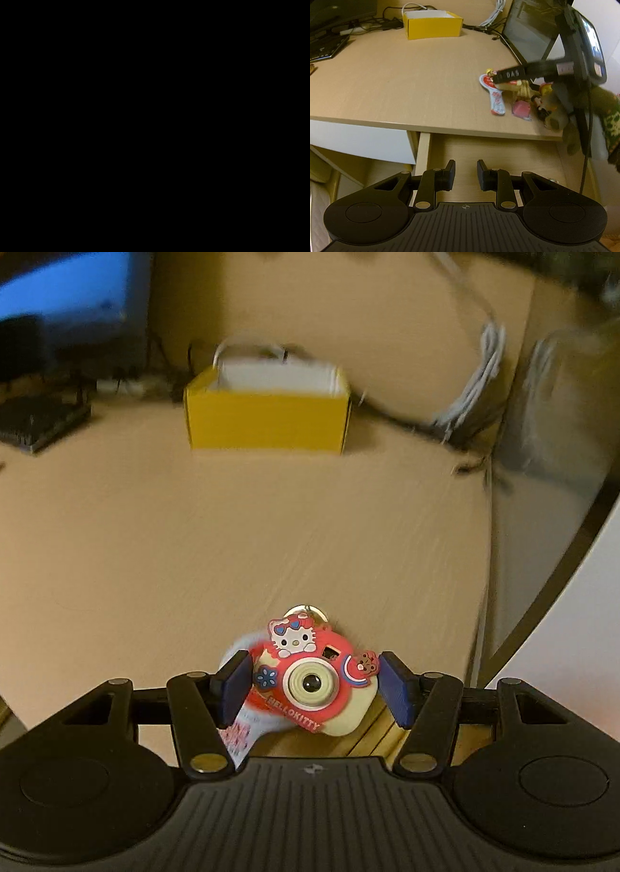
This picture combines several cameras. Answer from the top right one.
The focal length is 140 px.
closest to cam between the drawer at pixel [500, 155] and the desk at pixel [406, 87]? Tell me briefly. Looks like the desk.
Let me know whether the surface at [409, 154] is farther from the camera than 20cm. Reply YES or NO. YES
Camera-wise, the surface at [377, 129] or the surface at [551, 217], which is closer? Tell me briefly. Going with the surface at [551, 217].
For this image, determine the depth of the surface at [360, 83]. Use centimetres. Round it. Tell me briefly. Its depth is about 24cm.
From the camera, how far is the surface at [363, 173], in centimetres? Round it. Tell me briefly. It's roughly 74cm from the lens.
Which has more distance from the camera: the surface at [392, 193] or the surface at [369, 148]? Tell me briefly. Looks like the surface at [369, 148].
